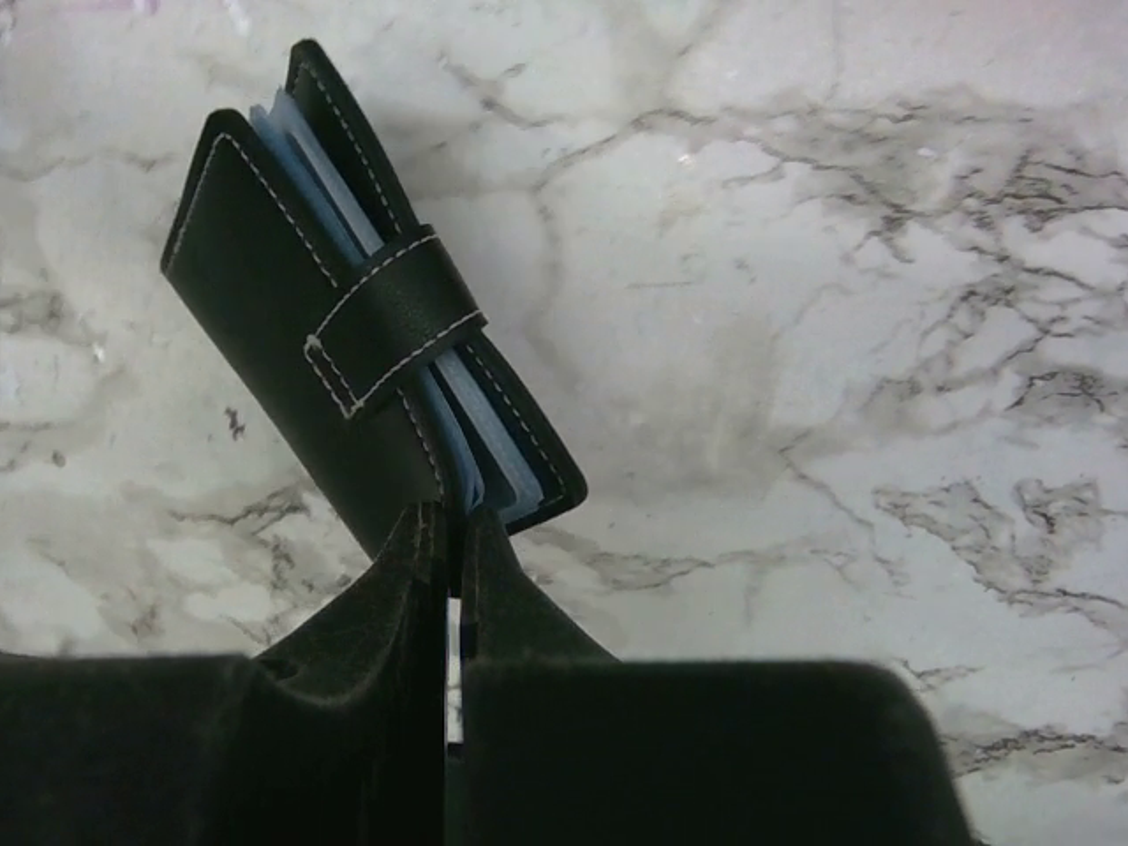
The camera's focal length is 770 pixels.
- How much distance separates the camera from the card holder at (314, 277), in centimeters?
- It's roughly 14.4 cm from the lens.
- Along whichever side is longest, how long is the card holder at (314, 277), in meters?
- Around 0.088 m long.
